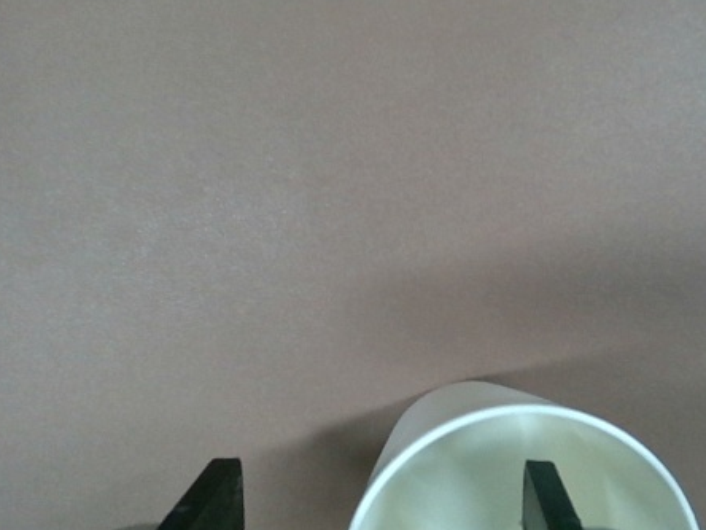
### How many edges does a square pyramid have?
Eight edges

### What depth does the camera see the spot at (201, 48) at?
about 212 mm

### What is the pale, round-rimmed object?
It looks like a white cup, open toward the camera.

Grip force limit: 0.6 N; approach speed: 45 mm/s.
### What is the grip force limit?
0.6 N

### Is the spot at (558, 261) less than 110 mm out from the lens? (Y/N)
N

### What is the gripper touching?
It doesn't appear to be gripping anything firmly, though one dark finger reaches over the inside of the white cup and the other is outside it, so it may be about to grasp the cup's wall.

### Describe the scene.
A white cup sits at the bottom right on a plain, brownish-grey surface, casting soft shadows. Two dark gripper fingers show at the bottom edge, one in front of the cup's opening and one to its left. The rest of the surface is empty.

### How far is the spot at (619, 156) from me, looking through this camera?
about 203 mm

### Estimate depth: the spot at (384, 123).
about 208 mm

